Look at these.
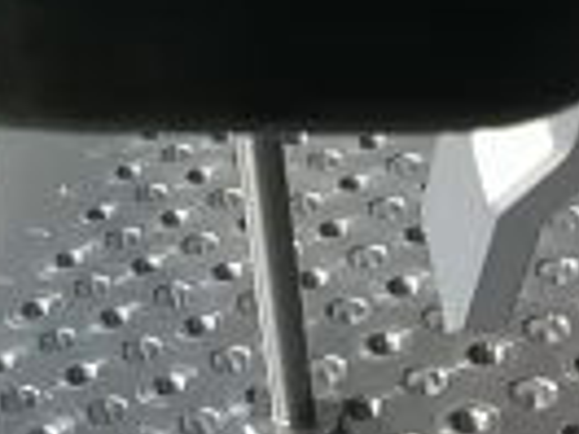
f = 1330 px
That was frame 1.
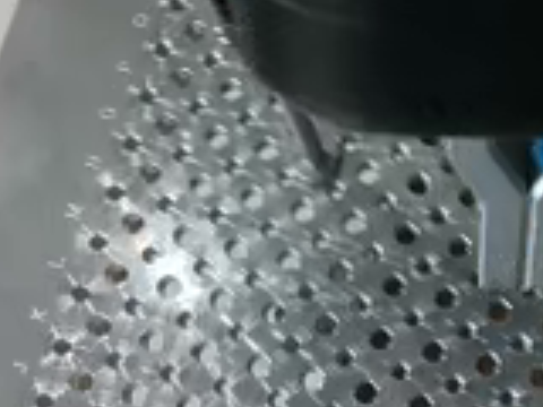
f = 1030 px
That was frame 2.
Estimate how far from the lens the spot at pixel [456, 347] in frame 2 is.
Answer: 0.366 metres
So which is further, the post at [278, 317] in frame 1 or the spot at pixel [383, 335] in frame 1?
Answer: the spot at pixel [383, 335] in frame 1
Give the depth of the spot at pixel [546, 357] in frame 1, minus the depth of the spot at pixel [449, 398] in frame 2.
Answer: -0.090 metres
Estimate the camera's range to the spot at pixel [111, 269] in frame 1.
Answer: 0.311 metres
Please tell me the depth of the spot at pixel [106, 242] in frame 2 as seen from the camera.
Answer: 0.399 metres
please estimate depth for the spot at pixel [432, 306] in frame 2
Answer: 0.371 metres
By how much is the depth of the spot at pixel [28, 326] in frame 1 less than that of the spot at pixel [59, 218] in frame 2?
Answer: 0.108 metres
